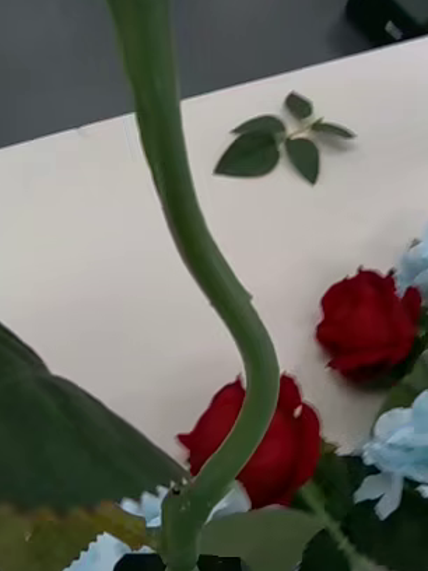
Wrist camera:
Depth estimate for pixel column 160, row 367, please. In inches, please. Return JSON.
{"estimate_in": 15.2}
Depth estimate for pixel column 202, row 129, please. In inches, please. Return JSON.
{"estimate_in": 21.1}
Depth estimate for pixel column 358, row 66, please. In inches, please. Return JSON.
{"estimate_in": 26.1}
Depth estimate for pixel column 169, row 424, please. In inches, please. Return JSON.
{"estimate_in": 14.3}
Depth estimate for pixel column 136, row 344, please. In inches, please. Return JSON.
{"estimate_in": 15.4}
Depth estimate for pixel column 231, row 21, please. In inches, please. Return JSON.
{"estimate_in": 82.4}
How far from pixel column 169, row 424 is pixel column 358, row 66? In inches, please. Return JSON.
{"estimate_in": 19.9}
